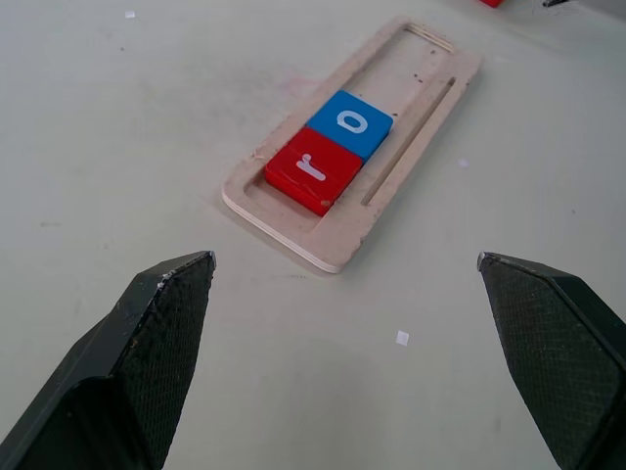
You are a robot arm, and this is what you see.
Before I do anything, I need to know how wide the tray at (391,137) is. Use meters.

I'd say 0.062 m.

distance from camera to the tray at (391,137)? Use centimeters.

18.5 cm, roughly.

